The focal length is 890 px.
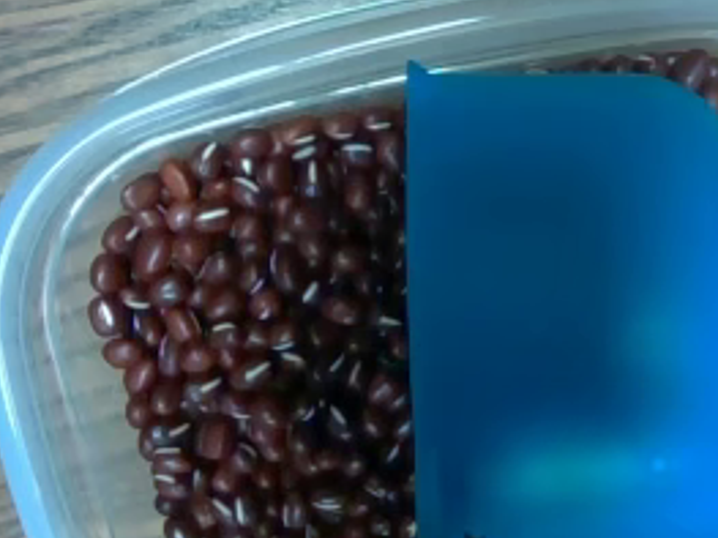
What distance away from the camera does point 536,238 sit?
10.8 cm

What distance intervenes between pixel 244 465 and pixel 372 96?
7.2 centimetres

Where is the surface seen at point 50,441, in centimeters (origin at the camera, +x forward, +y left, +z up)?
(14.9, 4.9, -2.8)

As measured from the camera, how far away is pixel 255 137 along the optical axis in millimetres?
154

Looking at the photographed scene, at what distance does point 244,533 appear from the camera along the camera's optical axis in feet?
0.571

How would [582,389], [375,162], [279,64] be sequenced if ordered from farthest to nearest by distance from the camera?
[375,162], [279,64], [582,389]

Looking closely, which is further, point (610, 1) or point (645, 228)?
point (610, 1)

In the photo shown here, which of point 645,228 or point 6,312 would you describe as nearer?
point 645,228

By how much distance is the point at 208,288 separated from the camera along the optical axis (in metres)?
0.161

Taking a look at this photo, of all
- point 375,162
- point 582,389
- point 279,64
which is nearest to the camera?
point 582,389

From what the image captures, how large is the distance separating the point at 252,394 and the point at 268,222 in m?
0.032

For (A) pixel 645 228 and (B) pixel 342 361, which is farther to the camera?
(B) pixel 342 361

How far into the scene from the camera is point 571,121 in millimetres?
115

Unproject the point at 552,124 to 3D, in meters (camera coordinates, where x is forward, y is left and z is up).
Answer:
(0.115, -0.026, 0.019)

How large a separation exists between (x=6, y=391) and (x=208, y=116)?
54 millimetres

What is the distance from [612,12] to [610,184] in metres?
0.041

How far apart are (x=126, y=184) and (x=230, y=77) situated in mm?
31

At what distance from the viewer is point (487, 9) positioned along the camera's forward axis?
0.459 ft

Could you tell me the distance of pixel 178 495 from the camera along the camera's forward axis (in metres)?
0.171

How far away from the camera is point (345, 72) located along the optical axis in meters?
0.140

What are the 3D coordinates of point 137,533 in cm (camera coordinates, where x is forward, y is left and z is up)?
(22.2, 5.3, -6.5)

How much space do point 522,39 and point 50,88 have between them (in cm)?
11.8

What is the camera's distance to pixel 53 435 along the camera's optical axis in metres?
0.150
